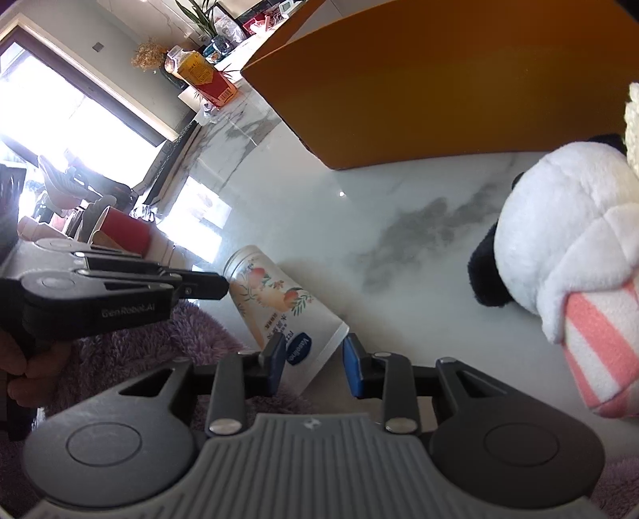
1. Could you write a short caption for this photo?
A gripper reaches toward a fruit-decorated can on a marbled tabletop.
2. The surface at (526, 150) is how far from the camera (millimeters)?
146mm
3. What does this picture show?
Black gripper jaws are near a pale can decorated with fruit on a glossy marbled surface, with an open brown box, a striped plush toy, purple fuzzy fabric and another gripper held by a hand around it.
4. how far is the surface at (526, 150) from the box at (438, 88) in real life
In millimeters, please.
72mm
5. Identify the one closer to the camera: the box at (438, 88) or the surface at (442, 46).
the surface at (442, 46)
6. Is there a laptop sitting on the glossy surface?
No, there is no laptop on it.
